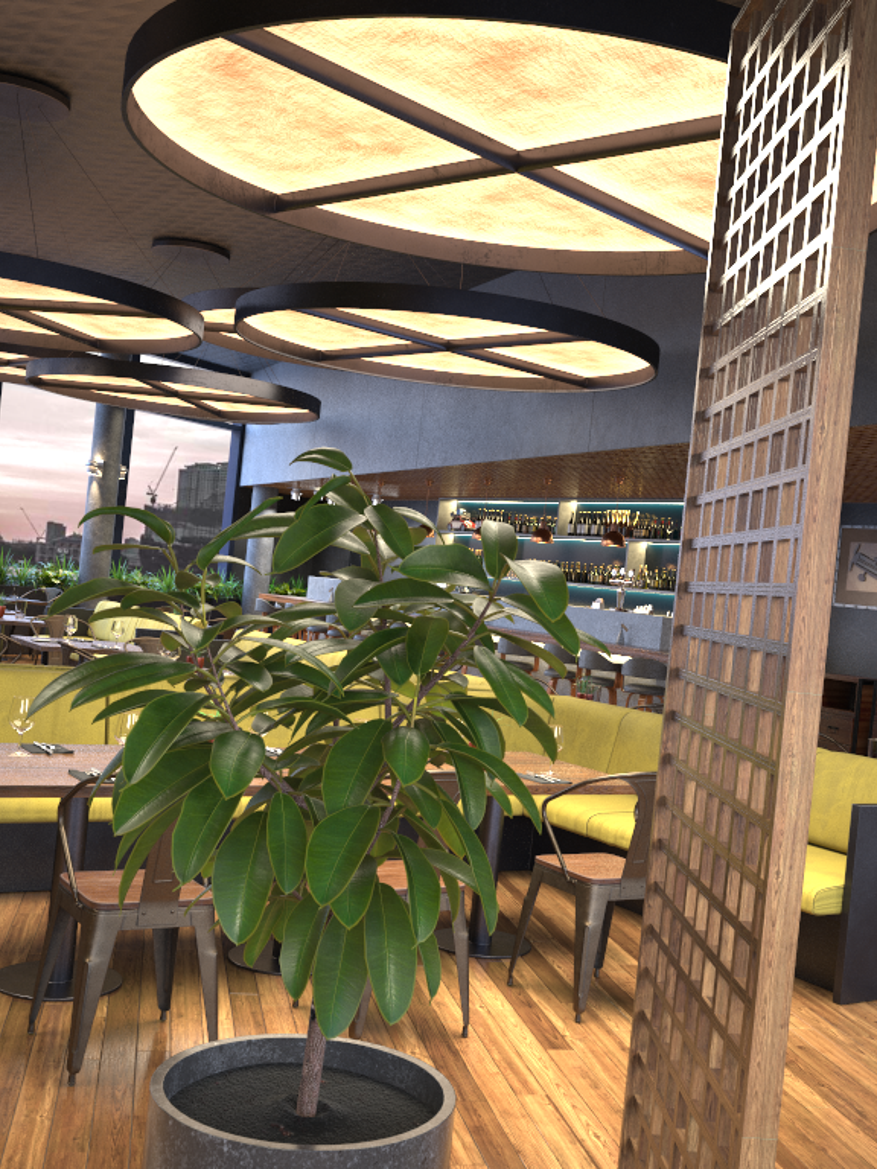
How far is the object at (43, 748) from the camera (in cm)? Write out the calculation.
Opposite edges: (20, 747), (74, 751)
Actual span ≈ 20.0 cm
Apparent span = √((74 - 20)² + (751 - 747)²) = 54 px
Focal length ≈ 1350 px
Depth = focal length · actual span / apparent span = 1350 · 20.0 / 54 = 500.0 cm
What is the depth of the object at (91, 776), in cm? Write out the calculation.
Opposite edges: (69, 773), (120, 774)
Actual span ≈ 17.2 cm
Apparent span = √((120 - 69)² + (774 - 773)²) = 51 px
Depth = focal length · actual span / apparent span = 1350 · 17.2 / 51 = 455.3 cm
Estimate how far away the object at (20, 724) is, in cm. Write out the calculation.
Opposite edges: (14, 698), (22, 747)
Actual span ≈ 17.6 cm
Apparent span = √((22 - 14)² + (747 - 698)²) = 50 px
Depth = focal length · actual span / apparent span = 1350 · 17.6 / 50 = 475.2 cm
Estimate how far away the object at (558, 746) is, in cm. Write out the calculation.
Opposite edges: (556, 725), (556, 779)
Actual span ≈ 22.9 cm
Apparent span = 779 - 725 = 54 px
Depth = focal length · actual span / apparent span = 1350 · 22.9 / 54 = 572.5 cm
